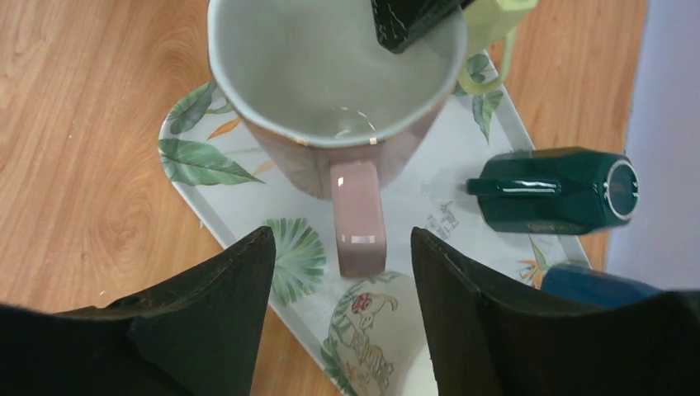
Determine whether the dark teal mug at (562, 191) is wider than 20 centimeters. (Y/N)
N.
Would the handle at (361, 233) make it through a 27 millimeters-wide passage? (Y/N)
Y.
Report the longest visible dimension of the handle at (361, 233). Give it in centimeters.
3.6 centimeters, roughly.
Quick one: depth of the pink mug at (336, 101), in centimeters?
The camera is 16.2 centimeters from the pink mug at (336, 101).
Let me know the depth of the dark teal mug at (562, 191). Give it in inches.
Approximately 11.3 inches.
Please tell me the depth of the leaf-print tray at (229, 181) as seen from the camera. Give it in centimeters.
Depth: 26.9 centimeters.
